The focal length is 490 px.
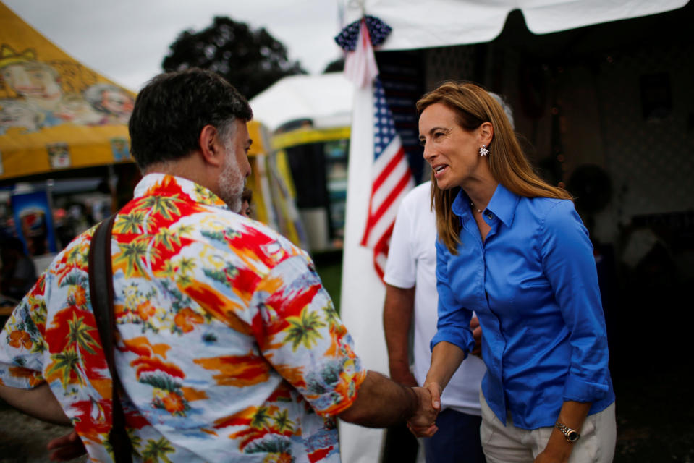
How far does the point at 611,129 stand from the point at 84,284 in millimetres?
6083

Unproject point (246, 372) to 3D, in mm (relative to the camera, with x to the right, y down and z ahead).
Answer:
(-256, 360, 1239)

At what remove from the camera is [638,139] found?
570 centimetres

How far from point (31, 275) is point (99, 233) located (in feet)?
21.4

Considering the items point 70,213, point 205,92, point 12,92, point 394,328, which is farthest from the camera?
point 70,213

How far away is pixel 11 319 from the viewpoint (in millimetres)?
1389

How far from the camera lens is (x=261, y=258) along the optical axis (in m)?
1.18

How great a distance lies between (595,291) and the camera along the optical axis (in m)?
1.52

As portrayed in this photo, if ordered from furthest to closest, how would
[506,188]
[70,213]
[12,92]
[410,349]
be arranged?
[70,213]
[12,92]
[410,349]
[506,188]

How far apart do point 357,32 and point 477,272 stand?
1.88m

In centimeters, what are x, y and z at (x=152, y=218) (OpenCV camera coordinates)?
(-49, -3, 124)

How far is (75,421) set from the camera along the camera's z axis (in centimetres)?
132

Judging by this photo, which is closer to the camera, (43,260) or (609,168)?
(609,168)

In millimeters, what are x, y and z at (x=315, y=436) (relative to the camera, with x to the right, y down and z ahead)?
(-89, 571, 1355)

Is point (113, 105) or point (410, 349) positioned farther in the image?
point (113, 105)

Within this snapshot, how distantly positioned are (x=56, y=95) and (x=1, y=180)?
1.24 m

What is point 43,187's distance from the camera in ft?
26.5

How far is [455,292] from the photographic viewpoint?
1.83 meters

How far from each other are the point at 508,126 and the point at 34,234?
7.64 m

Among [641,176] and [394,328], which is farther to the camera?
[641,176]

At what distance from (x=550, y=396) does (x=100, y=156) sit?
223 inches

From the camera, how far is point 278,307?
1169mm

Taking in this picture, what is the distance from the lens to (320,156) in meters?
12.8
